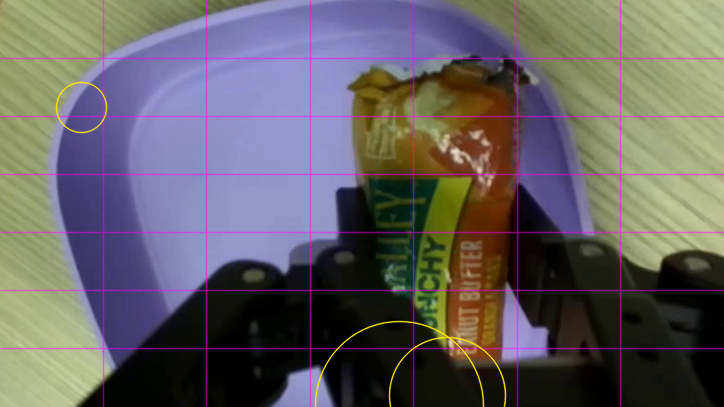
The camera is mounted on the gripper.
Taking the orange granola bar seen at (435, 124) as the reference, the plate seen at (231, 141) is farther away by 8.7 cm.
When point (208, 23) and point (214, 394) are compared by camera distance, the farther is point (208, 23).
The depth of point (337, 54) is 20.5 cm.
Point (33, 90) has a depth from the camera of 23.9 cm.
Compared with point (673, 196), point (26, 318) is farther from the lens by 8.4 cm.
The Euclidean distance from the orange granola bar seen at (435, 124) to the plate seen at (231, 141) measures 10.9 cm.
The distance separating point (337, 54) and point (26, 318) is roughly 20.3 cm.
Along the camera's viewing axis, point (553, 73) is 19.6 cm out.
